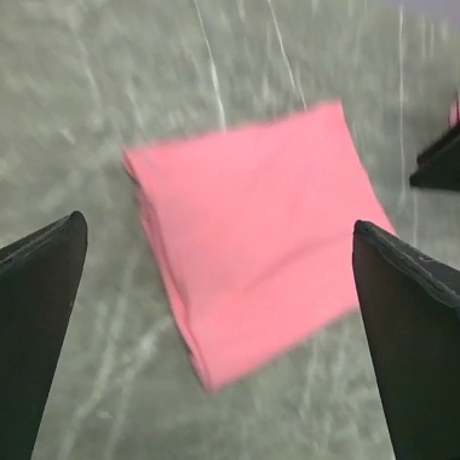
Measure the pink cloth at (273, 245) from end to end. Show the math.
Real size ≈ 20.4 cm
Endpoints: (235, 130), (305, 338)
Apparent size = √((305 − 235)² + (338 − 130)²) = 219 px
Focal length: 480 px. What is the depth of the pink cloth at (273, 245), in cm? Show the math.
Depth = focal length × real size / apparent size = 480 × 20.4 / 219 = 44.7 cm
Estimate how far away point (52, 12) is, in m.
0.427
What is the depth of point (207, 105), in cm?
47.0
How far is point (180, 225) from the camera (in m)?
0.410
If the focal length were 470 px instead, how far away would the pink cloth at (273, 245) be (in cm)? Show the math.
Depth = focal length × real size / apparent size = 470 × 20.4 / 219 = 43.8 cm
